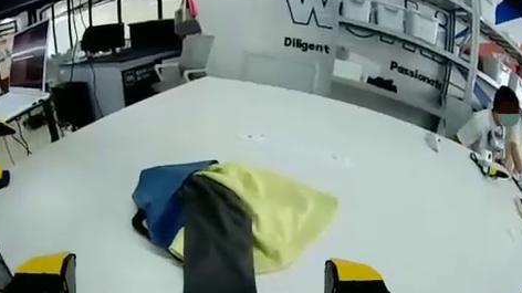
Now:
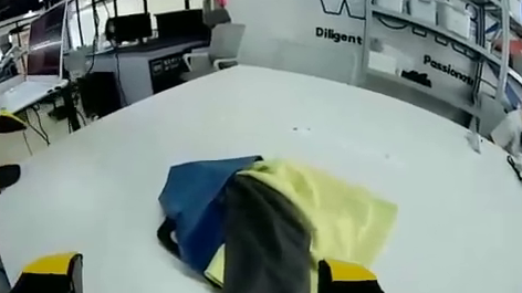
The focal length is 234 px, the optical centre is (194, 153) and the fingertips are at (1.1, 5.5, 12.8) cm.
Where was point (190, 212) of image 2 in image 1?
[156, 204]
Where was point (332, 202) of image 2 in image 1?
[275, 196]
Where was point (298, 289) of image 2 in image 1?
[242, 259]
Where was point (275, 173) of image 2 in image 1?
[227, 173]
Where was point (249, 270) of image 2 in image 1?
[202, 245]
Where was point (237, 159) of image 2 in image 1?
[195, 163]
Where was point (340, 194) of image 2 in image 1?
[283, 189]
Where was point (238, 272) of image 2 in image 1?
[194, 247]
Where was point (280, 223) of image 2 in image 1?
[226, 211]
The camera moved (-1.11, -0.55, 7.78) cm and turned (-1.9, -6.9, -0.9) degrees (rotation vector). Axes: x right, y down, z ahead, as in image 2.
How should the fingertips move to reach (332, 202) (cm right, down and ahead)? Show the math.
In image 1: (275, 196)
Lens distortion: too large to triangulate
Depth ≈ 28.8 cm
Right of the camera ≈ 19.8 cm
Down from the camera ≈ 7.1 cm
From the fingertips = (right, down, depth) − fingertips = (19.8, 7.1, 28.8) − (1.1, 5.5, 12.8) = (18.7, 1.6, 16.0) cm
Between the fingers? no
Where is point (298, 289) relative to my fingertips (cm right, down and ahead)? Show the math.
In image 1: (242, 259)
Lens distortion: too large to triangulate
Depth ≈ 18.4 cm
Right of the camera ≈ 10.1 cm
Down from the camera ≈ 13.3 cm
From the fingertips = (right, down, depth) − fingertips = (10.1, 13.3, 18.4) − (1.1, 5.5, 12.8) = (9.0, 7.8, 5.6) cm
Between the fingers? no
